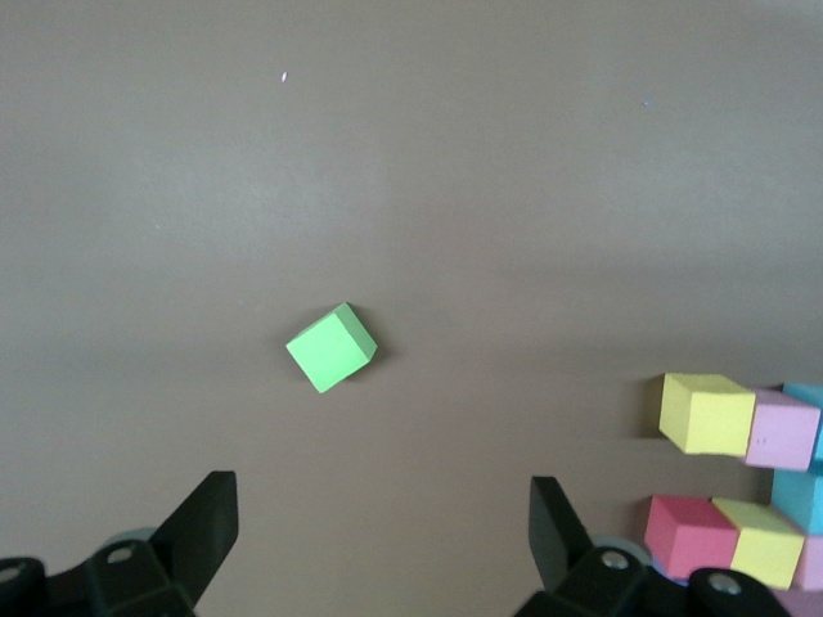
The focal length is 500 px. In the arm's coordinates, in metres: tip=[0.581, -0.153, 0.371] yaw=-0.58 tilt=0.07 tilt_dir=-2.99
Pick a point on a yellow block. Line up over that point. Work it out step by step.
Yellow block: at (705, 413)
Where the gripper would land: (424, 325)
Offset right in the picture ≈ 0.270 m
Offset up in the picture ≈ -0.078 m
Picture right, in the arm's axes = (cos(yaw), sin(yaw)) = (cos(-0.58), sin(-0.58)) = (0.836, -0.548)
Picture up, in the arm's axes = (-sin(yaw), cos(yaw)) = (0.548, 0.836)
Move = offset right × picture right + offset up × picture up = 0.270 × (0.836, -0.548) + (-0.078) × (0.548, 0.836) = (0.183, -0.213) m
New position = tip + move = (0.581, -0.153) + (0.183, -0.213) = (0.764, -0.366) m
Distance to move = √(0.183² + (-0.213)²) = 0.281 m
Lined up already (within 0.02 m)? 0.281 ≥ 0.02, so no
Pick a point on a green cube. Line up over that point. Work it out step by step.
Green cube: at (329, 348)
Where the gripper would land: (424, 325)
Offset right in the picture ≈ -0.089 m
Offset up in the picture ≈ -0.013 m
Picture right, in the arm's axes = (cos(yaw), sin(yaw)) = (cos(-0.58), sin(-0.58)) = (0.836, -0.548)
Picture up, in the arm's axes = (-sin(yaw), cos(yaw)) = (0.548, 0.836)
Move = offset right × picture right + offset up × picture up = -0.089 × (0.836, -0.548) + (-0.013) × (0.548, 0.836) = (-0.082, 0.038) m
New position = tip + move = (0.581, -0.153) + (-0.082, 0.038) = (0.499, -0.115) m
Distance to move = √((-0.082)² + 0.038²) = 0.090 m
Lined up already (within 0.02 m)? 0.090 ≥ 0.02, so no
